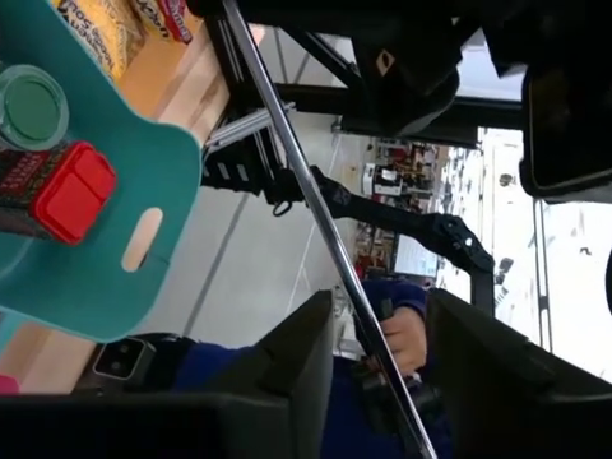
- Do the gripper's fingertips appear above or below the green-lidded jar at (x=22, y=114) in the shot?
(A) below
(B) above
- (A) below
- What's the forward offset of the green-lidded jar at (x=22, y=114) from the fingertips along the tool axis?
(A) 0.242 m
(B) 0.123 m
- (B) 0.123 m
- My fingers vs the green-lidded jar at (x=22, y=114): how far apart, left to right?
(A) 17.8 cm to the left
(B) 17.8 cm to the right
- (A) 17.8 cm to the left
